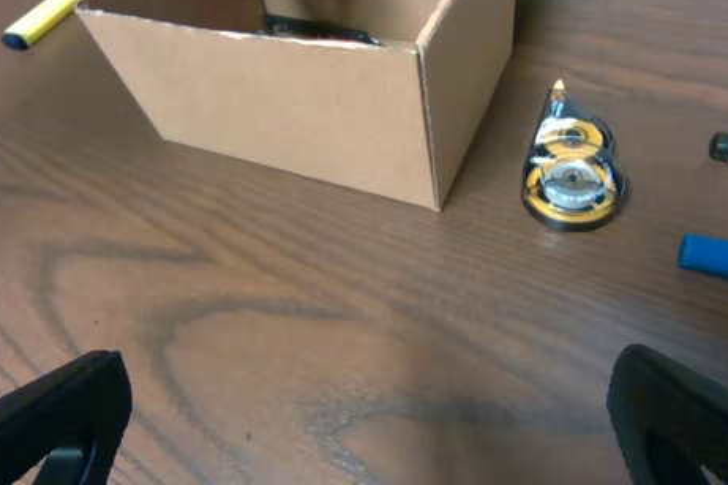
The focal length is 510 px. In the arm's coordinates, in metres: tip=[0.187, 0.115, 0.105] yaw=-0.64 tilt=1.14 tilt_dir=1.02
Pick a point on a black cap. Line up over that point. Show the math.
Black cap: at (724, 139)
Going straight down, the gripper lands: below the picture
Gap right in the picture ≈ 0.153 m
Gap up in the picture ≈ 0.144 m
Picture right, in the arm's axes = (cos(yaw), sin(yaw)) = (cos(-0.64), sin(-0.64)) = (0.802, -0.597)
Picture up, in the arm's axes = (-sin(yaw), cos(yaw)) = (0.597, 0.802)
Move = gap right × picture right + gap up × picture up = 0.153 × (0.802, -0.597) + 0.144 × (0.597, 0.802) = (0.209, 0.024) m
New position = tip + move = (0.187, 0.115) + (0.209, 0.024) = (0.396, 0.139) m
Distance to move = √(0.209² + 0.024²) = 0.210 m
Already lined up (within 0.02 m)? 0.210 ≥ 0.02, so no
